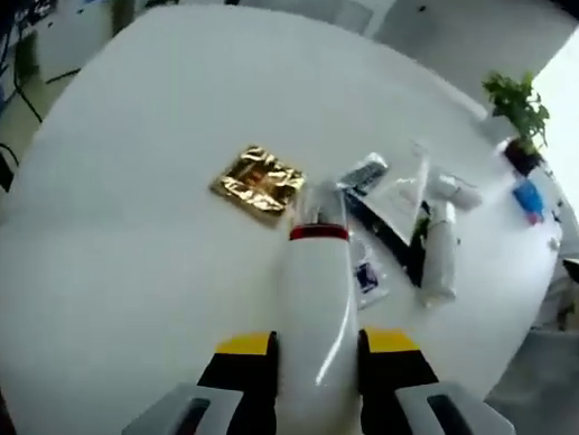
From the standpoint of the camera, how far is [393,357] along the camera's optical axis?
0.070 metres

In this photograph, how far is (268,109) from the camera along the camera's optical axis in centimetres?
25.9

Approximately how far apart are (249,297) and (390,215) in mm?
142

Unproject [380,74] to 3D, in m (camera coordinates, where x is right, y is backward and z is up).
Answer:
(0.219, -0.489, 0.365)

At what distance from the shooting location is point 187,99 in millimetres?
234

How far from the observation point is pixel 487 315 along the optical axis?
0.667ft

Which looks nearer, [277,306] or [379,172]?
[277,306]

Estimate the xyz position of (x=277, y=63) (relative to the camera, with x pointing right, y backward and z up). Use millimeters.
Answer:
(-26, -342, 261)

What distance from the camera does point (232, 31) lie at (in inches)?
15.48

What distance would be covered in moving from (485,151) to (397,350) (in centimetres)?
76.6

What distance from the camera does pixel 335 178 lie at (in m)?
0.229

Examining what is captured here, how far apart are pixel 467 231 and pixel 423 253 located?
134mm

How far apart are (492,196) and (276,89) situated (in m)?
0.477

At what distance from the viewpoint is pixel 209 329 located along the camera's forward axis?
0.431 feet

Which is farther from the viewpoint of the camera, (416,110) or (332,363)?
(416,110)

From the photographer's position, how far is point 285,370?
84mm

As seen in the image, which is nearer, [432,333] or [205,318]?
[205,318]
